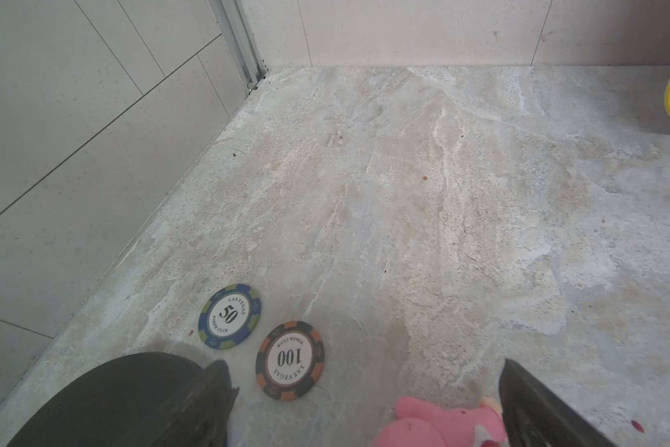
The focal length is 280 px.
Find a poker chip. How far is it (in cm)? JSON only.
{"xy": [290, 361], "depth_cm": 15.8}
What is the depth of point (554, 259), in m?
0.18
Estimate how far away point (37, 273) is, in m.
0.21
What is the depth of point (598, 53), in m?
0.33
